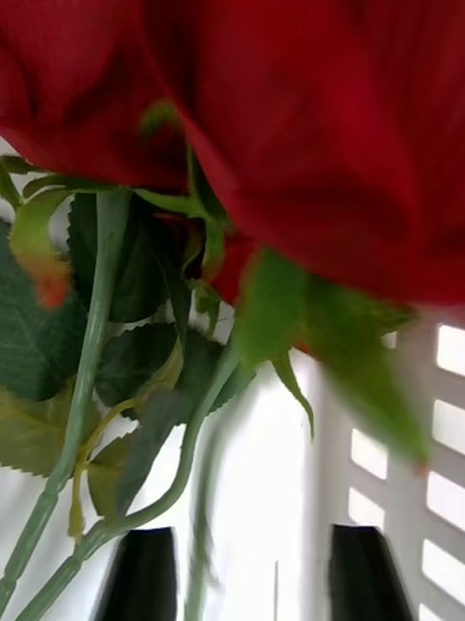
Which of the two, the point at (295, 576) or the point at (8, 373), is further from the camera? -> point at (295, 576)
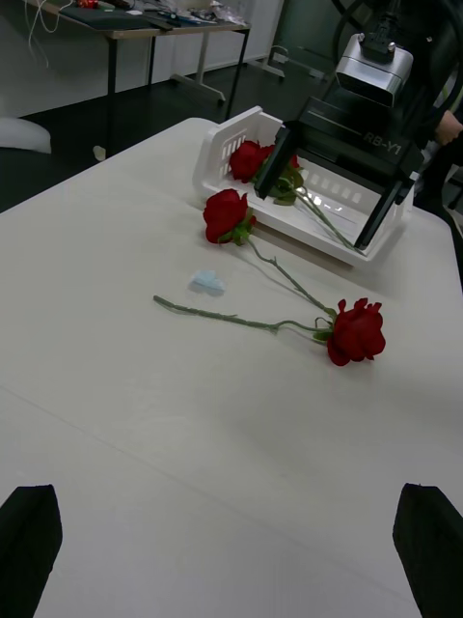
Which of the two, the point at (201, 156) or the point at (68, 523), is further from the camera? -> point at (201, 156)
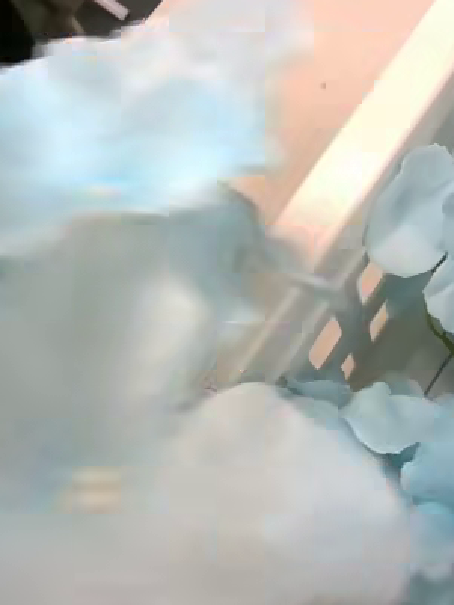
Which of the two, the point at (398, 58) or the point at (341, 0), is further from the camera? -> point at (341, 0)
